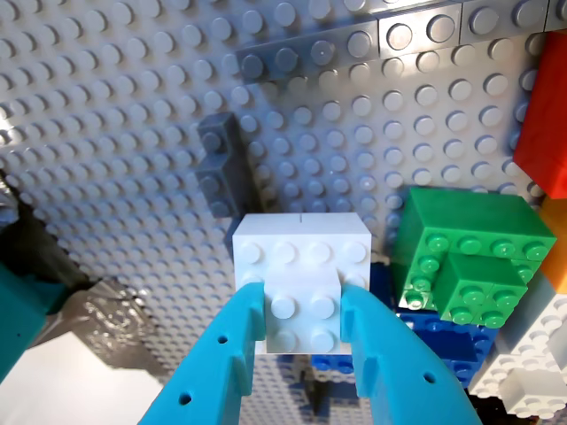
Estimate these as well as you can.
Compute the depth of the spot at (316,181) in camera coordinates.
0.092 m.
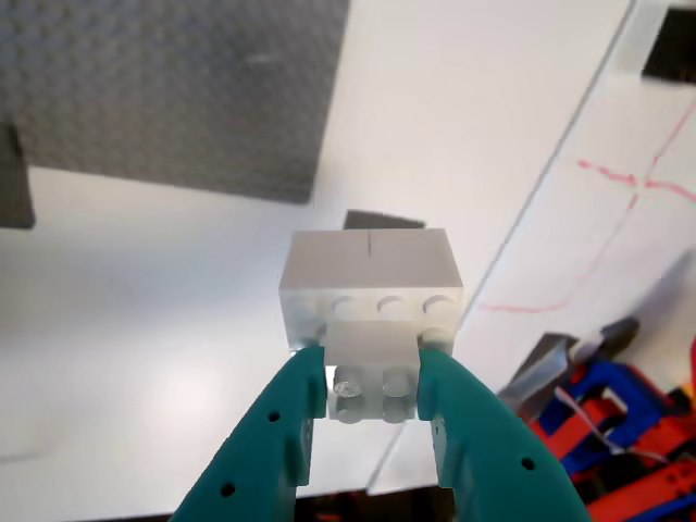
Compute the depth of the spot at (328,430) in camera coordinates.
0.294 m.
